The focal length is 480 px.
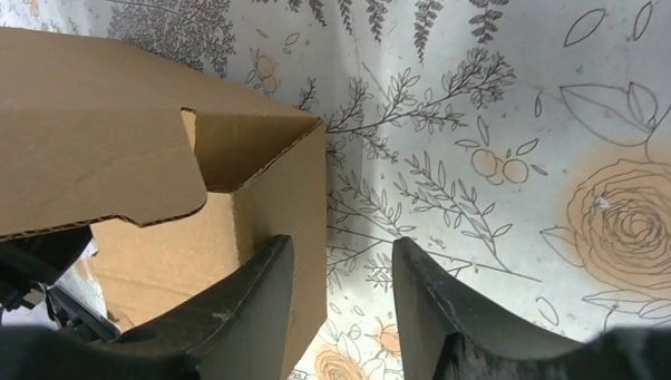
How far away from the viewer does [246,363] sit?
83 mm

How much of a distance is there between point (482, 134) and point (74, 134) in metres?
0.117

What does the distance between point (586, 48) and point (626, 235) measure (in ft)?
0.178

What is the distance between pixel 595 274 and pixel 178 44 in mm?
214

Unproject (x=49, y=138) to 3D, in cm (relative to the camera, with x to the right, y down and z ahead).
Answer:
(-6.7, -1.2, 11.4)

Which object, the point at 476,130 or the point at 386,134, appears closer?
the point at 476,130

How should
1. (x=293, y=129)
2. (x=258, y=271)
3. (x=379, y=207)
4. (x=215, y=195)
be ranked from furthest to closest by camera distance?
(x=379, y=207), (x=293, y=129), (x=215, y=195), (x=258, y=271)

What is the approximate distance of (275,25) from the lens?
0.648 feet

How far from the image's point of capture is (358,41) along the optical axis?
0.570 feet

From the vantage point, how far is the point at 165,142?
0.129 m

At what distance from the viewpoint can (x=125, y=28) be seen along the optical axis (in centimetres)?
27.6

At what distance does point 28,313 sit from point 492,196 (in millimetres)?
626

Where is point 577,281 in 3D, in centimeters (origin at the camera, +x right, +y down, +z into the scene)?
(7.6, 2.9, 15.0)

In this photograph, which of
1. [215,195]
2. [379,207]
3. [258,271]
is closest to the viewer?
[258,271]

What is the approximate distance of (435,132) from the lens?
166 millimetres

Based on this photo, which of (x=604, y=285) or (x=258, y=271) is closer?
(x=258, y=271)

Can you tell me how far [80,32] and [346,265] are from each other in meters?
0.237

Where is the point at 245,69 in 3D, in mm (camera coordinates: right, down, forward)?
(-41, -55, 220)

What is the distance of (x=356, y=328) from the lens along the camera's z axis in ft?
0.759

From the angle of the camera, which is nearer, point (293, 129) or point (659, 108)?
point (659, 108)

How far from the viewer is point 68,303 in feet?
1.759

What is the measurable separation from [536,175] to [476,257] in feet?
0.131

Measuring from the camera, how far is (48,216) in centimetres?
10.1
